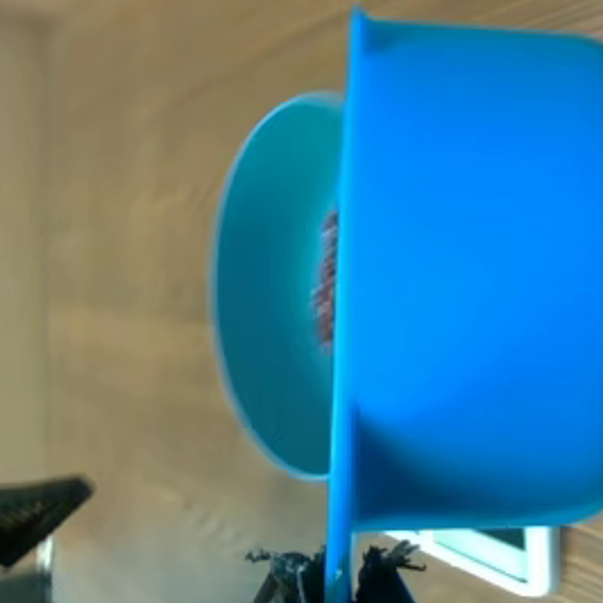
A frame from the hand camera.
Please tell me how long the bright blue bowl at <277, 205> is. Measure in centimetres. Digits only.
16.3

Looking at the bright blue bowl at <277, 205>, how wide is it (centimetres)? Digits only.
5.6

